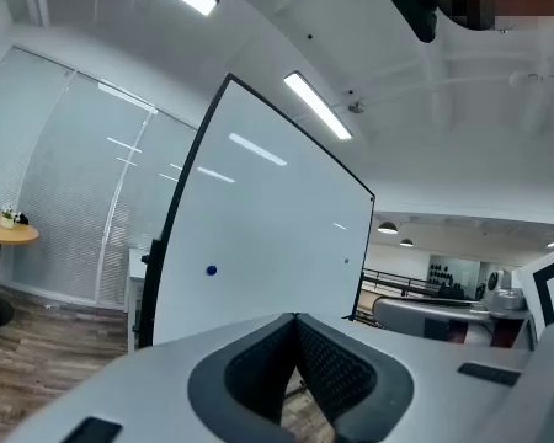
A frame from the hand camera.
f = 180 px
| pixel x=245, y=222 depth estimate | 59.8 centimeters. |
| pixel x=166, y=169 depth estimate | 205.2 centimeters. |
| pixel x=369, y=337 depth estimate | 6.7 centimeters. |
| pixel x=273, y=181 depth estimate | 65.4 centimeters. |
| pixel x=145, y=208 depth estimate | 194.1 centimeters. |
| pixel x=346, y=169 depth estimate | 93.7 centimeters. |
